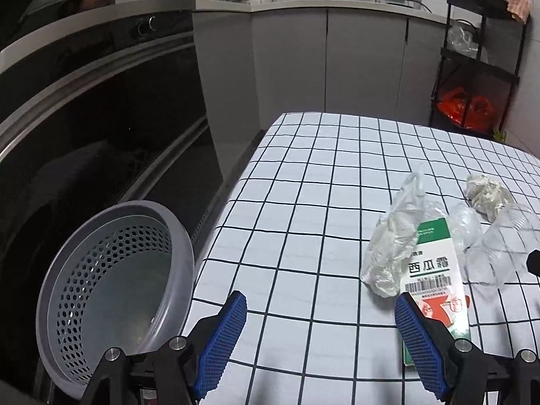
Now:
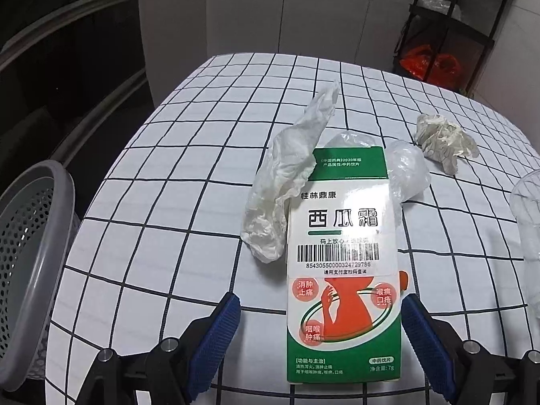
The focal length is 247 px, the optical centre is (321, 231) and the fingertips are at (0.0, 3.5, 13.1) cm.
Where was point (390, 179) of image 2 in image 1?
[455, 235]
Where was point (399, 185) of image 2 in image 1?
[462, 237]
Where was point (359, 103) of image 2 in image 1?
[420, 165]
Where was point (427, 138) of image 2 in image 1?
[475, 196]
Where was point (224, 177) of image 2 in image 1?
[336, 233]
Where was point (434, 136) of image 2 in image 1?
[481, 194]
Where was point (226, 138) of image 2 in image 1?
[327, 199]
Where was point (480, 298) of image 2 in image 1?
[517, 312]
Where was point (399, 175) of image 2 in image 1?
[461, 231]
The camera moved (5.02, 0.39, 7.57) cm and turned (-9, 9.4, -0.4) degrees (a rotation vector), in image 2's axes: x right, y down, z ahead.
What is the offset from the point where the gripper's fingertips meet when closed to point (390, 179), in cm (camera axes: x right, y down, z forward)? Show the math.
Match in image 1: (455, 235)
Lens distortion: too large to triangulate
Depth ~ 16.3 cm
Right of the camera ~ 4.8 cm
Down from the camera ~ -3.6 cm
Offset = (right, down, depth) - fingertips = (4.8, -3.6, 16.3) - (0.0, 3.5, 13.1) = (4.8, -7.1, 3.2) cm
If I closed now, would that point be between the fingertips? no
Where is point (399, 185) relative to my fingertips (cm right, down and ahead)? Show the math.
Match in image 1: (462, 237)
Lens distortion: too large to triangulate
Depth ~ 16.3 cm
Right of the camera ~ 5.4 cm
Down from the camera ~ -3.2 cm
Offset = (right, down, depth) - fingertips = (5.4, -3.2, 16.3) - (0.0, 3.5, 13.1) = (5.4, -6.7, 3.2) cm
If I closed now, would that point be between the fingertips? no
